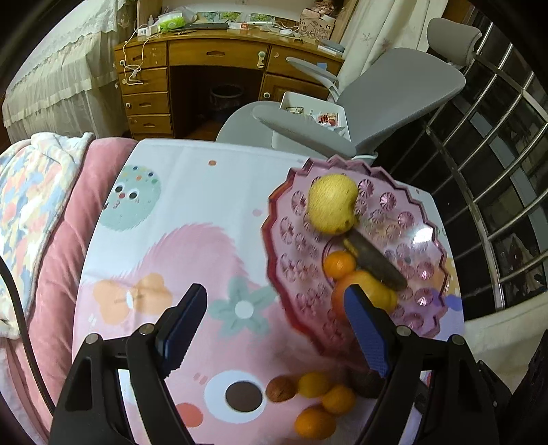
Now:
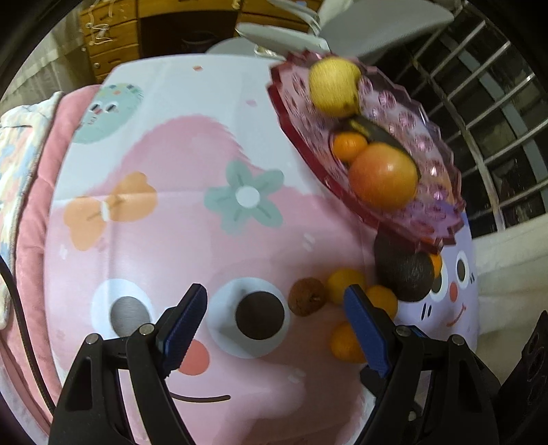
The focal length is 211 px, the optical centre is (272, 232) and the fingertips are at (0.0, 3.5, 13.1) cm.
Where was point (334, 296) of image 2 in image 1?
[303, 390]
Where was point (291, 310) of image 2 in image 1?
[267, 397]
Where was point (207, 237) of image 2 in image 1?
[209, 338]
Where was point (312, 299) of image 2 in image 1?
[281, 395]
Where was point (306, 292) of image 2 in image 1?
[278, 389]
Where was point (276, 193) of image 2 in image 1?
[267, 308]
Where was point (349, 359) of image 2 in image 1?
[312, 437]
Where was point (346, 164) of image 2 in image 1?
[334, 281]
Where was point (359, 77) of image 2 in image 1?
[356, 194]
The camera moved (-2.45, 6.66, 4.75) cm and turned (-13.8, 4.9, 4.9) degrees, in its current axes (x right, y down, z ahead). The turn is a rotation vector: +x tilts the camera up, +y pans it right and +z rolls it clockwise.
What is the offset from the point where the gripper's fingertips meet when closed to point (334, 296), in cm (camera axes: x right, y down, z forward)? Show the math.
Match in image 1: (303, 390)
Lens distortion: too large to triangulate
Depth by eye ≈ 16.4 cm
Right of the camera ≈ 5.1 cm
Down from the camera ≈ 5.3 cm
From the fingertips = (right, down, depth) - fingertips = (5.1, 5.3, 16.4) - (0.0, 3.5, 13.1) = (5.1, 1.8, 3.3) cm
Between the fingers? no
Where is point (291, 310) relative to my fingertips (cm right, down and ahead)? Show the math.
Match in image 1: (267, 397)
Lens distortion: too large to triangulate
Depth by eye ≈ 16.2 cm
Right of the camera ≈ 1.5 cm
Down from the camera ≈ 6.3 cm
From the fingertips = (right, down, depth) - fingertips = (1.5, 6.3, 16.2) - (0.0, 3.5, 13.1) = (1.5, 2.8, 3.1) cm
Between the fingers? no
